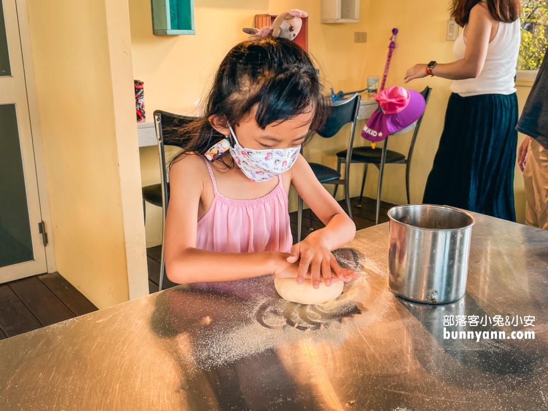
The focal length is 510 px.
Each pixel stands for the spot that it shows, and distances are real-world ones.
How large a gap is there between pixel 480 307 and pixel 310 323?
28 centimetres

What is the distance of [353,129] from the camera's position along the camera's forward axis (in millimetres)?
2770

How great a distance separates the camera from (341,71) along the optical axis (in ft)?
12.2

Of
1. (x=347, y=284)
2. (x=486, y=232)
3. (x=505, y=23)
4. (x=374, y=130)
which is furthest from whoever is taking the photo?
(x=374, y=130)

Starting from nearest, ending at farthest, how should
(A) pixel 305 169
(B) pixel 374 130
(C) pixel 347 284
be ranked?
1. (C) pixel 347 284
2. (A) pixel 305 169
3. (B) pixel 374 130

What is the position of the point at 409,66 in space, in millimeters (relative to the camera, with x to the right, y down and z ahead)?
(938, -969, 3535)

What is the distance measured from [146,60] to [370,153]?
58.2 inches

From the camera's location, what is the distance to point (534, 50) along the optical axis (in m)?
2.95

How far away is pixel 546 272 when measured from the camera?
926 mm

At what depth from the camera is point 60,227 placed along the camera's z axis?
244 cm

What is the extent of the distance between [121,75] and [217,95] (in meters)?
0.74

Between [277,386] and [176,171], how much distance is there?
0.66 m

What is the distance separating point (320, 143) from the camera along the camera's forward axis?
3.67 meters

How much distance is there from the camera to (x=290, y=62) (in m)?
1.04

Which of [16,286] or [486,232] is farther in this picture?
[16,286]

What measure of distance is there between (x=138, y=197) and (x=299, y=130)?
1.03 meters

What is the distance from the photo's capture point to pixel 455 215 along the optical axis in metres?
0.91

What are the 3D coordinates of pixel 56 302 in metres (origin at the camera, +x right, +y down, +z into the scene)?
(-0.98, 0.44, 2.30)

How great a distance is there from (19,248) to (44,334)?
6.51 feet

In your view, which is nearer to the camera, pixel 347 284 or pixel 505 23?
pixel 347 284

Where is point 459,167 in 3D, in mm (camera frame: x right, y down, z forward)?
(913, -187, 2504)

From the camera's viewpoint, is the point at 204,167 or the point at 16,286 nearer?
the point at 204,167

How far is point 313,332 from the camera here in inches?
28.6
